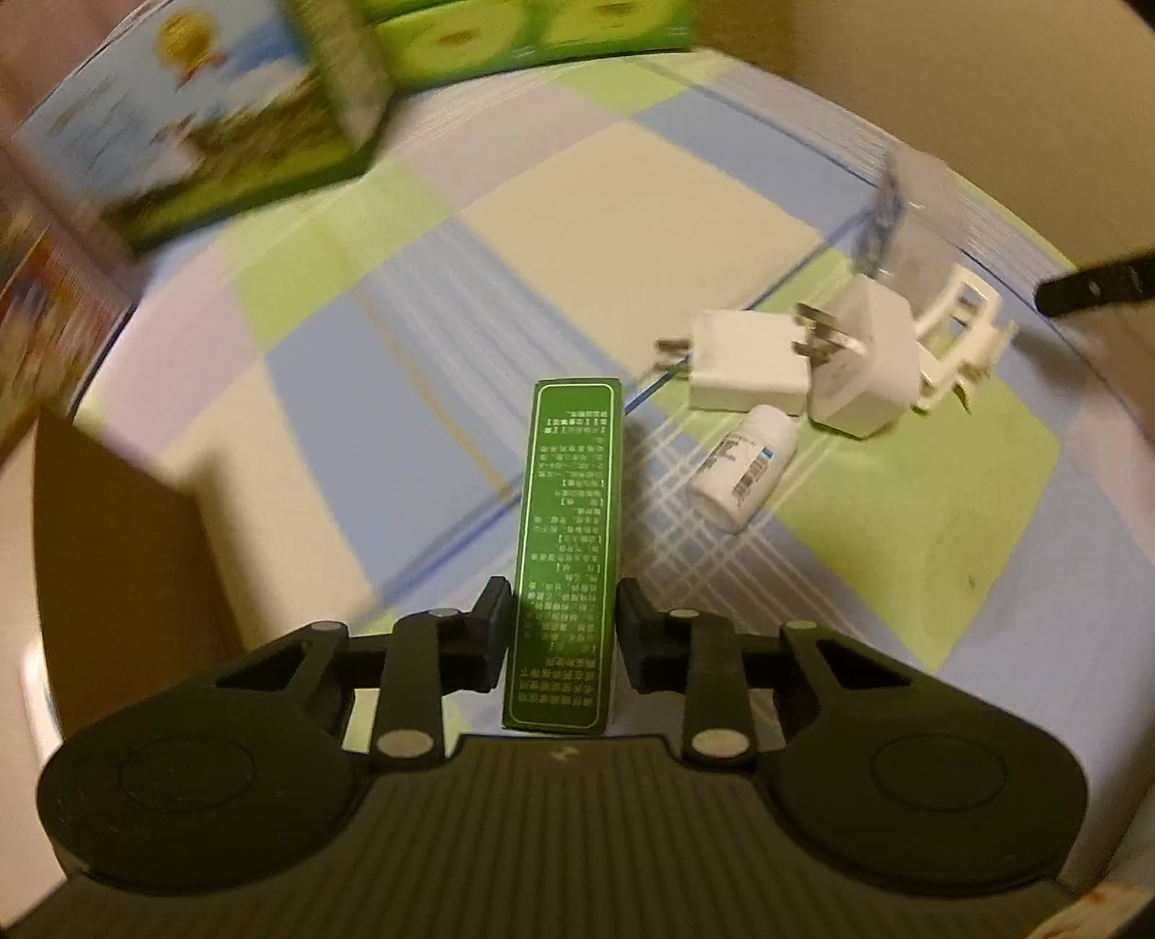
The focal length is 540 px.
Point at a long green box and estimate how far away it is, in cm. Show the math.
Position in the image: (567, 546)
Opposite edges: (518, 551), (616, 557)
Span in the image = sqrt((616 - 518)^2 + (557 - 551)^2) = 98 px
True span ≈ 2.8 cm
Depth = focal length * true span / span in the image = 540 * 2.8 / 98 = 15.4 cm
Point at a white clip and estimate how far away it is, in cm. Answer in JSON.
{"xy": [968, 301], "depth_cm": 20.7}
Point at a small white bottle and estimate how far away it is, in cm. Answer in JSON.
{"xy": [743, 467], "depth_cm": 18.7}
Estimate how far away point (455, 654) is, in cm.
10.1
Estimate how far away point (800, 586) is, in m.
0.190
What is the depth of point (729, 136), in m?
0.305
